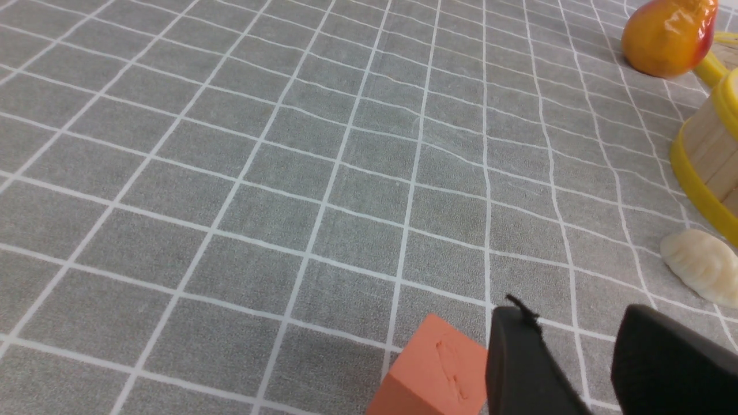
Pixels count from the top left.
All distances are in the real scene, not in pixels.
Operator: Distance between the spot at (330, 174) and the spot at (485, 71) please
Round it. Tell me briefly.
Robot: Close to 21 cm.
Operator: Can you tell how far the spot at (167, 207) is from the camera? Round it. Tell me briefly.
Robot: 26 cm or so.
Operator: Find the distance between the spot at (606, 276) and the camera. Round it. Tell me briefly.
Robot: That's 31 cm.
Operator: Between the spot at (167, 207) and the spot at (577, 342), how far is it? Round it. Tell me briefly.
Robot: The distance is about 22 cm.
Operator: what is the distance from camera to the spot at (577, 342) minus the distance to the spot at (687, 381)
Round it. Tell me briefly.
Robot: The gap is 18 cm.
